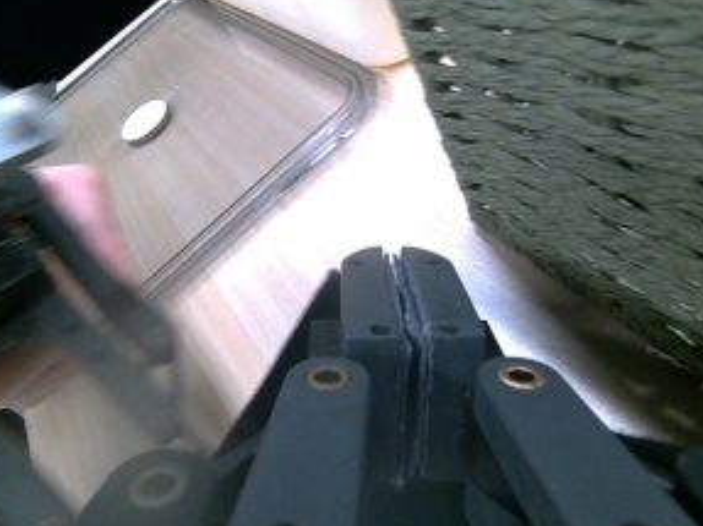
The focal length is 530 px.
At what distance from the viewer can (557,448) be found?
0.057m

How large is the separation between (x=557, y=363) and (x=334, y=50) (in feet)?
0.701

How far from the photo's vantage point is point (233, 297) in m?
0.230

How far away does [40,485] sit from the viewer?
12.1cm

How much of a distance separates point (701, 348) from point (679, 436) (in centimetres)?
2.4

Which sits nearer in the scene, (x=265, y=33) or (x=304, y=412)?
(x=304, y=412)

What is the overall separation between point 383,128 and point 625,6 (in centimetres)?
17.3

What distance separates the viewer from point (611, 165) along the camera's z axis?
110 mm

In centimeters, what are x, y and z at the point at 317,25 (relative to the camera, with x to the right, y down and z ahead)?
(-1.9, -12.9, 28.7)

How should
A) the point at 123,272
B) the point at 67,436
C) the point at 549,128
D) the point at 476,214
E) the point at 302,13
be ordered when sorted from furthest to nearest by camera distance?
the point at 302,13, the point at 67,436, the point at 476,214, the point at 123,272, the point at 549,128

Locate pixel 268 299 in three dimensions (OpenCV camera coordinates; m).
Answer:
(-0.035, 0.015, 0.221)

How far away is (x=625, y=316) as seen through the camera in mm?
151

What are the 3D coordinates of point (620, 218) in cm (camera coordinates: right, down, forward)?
(6.1, -1.0, 12.0)

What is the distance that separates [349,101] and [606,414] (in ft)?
0.616

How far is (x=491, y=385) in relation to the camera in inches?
2.69

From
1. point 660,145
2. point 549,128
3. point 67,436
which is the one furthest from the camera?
point 67,436

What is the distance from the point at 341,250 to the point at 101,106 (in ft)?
0.934

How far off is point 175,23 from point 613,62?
41.8 cm

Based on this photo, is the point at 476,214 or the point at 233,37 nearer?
the point at 476,214

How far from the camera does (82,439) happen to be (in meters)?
0.222

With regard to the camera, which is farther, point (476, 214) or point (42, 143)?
point (476, 214)

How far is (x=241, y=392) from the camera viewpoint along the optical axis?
0.201m

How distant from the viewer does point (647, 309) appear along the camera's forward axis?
0.139 m
